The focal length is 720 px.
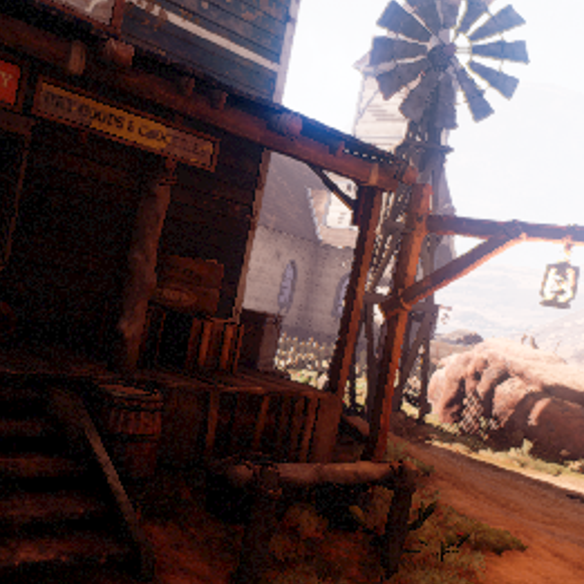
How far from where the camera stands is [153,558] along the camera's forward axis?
4.52 meters

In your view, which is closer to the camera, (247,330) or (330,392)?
(330,392)

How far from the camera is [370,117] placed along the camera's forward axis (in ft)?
114

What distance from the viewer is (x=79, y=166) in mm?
7803

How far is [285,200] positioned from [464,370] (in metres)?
19.0

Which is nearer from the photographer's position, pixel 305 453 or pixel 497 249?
pixel 497 249

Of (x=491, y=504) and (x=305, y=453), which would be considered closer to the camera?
(x=305, y=453)

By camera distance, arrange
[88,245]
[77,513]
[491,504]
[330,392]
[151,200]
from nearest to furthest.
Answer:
[77,513] < [151,200] < [88,245] < [330,392] < [491,504]

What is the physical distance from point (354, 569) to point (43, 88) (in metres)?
4.48

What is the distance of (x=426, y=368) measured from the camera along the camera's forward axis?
13862mm

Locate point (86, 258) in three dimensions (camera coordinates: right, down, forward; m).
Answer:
(-2.42, -0.39, 8.02)

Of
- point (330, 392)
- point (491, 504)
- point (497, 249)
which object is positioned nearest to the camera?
point (497, 249)

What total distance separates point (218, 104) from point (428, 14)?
8.76 meters

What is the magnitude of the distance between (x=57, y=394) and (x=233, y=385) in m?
2.25

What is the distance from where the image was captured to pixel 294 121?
6.86 metres

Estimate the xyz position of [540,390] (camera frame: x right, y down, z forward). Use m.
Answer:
(4.54, 1.90, 14.88)

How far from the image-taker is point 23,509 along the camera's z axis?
14.2ft

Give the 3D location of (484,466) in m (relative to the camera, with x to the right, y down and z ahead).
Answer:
(2.90, 2.78, 12.14)

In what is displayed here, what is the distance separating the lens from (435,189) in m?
14.2

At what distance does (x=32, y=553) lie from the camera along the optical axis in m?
4.07

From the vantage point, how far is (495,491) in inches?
409

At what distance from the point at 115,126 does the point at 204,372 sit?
312 cm

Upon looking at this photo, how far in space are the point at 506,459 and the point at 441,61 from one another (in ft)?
23.7
